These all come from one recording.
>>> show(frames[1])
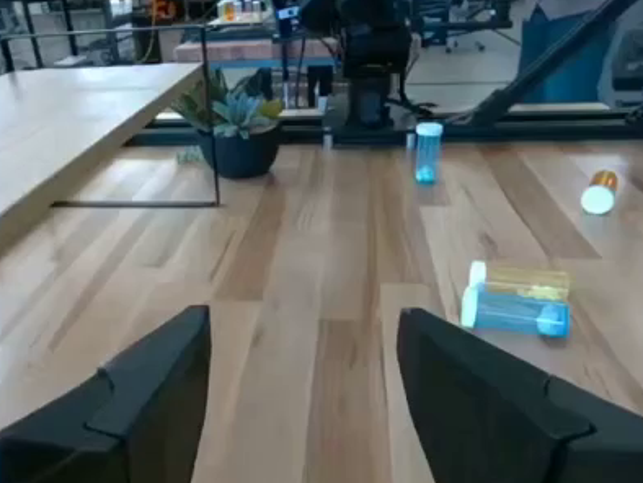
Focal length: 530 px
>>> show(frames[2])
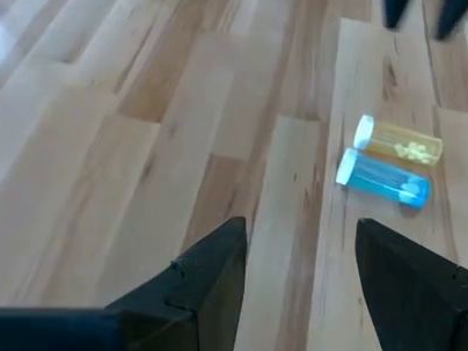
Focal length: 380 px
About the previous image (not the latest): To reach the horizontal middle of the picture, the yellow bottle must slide left.
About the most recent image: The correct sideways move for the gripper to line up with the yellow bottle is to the right.
